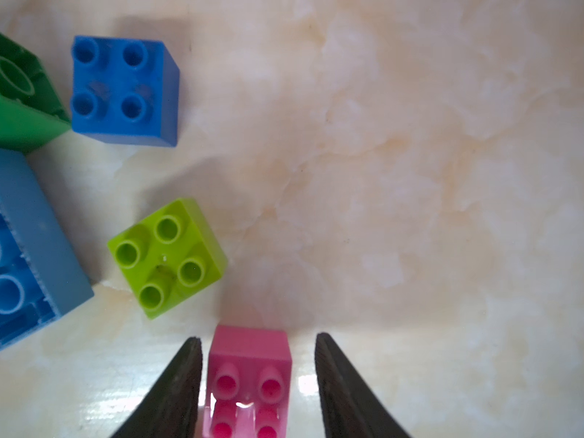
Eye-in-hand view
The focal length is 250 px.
Looking at this photo, what's the depth of the pink brick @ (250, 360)? Roughly is fine. Write numbers in words. Nine centimetres.
